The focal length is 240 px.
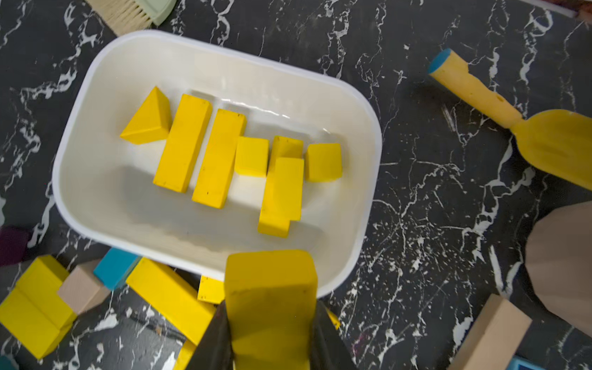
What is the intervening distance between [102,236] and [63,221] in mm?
114

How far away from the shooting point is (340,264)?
0.617 ft

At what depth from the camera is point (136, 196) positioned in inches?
8.83

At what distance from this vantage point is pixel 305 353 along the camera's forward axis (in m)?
0.08

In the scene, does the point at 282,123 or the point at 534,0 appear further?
the point at 534,0

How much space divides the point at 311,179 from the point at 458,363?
207 millimetres

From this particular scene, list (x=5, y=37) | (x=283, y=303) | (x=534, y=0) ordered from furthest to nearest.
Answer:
(x=534, y=0) > (x=5, y=37) > (x=283, y=303)

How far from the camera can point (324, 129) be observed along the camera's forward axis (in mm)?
251

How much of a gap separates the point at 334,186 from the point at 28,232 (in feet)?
1.04

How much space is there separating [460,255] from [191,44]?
1.027 ft

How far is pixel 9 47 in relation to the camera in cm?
23.7

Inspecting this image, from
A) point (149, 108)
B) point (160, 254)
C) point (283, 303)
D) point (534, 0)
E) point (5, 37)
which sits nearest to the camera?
point (283, 303)

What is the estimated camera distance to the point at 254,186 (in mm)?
240

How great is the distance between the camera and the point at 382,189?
0.26m

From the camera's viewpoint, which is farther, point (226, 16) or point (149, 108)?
point (226, 16)

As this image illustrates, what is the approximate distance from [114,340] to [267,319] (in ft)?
0.79

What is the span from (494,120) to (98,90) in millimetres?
380

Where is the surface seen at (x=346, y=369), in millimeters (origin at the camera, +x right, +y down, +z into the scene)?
(13, 45, 65)

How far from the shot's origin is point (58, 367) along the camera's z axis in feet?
0.69

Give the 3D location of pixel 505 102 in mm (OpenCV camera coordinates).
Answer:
(208, -78, 255)

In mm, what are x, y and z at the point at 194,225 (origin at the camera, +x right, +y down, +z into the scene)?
(-102, 38, 229)

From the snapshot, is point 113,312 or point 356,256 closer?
point 356,256

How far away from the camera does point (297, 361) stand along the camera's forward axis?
86mm
